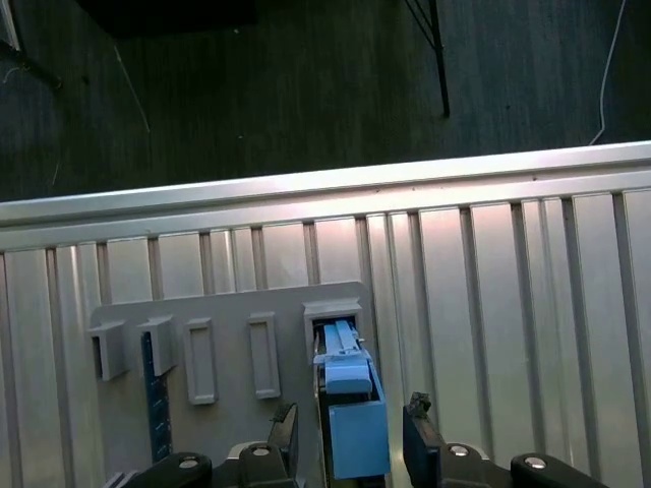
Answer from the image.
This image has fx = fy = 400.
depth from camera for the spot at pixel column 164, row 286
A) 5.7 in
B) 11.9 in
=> B
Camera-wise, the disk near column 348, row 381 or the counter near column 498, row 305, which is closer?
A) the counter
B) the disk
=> B
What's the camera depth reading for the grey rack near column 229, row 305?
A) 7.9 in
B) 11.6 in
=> B
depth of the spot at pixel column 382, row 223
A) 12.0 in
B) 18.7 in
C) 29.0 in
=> A
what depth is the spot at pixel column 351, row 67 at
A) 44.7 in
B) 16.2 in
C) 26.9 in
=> A
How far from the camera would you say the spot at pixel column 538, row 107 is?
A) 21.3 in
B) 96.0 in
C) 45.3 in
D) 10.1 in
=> C
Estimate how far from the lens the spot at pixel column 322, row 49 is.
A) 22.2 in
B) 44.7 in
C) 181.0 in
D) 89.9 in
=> B
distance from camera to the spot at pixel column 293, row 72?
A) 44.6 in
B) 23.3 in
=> A
